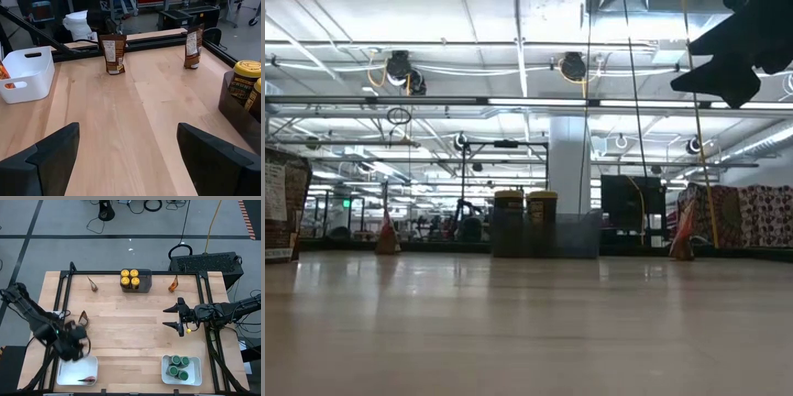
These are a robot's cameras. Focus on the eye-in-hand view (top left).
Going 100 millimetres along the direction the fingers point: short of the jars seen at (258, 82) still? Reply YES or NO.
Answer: YES
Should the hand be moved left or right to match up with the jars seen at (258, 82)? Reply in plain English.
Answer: In this image, the jars seen at (258, 82) sits on the gripper's right.
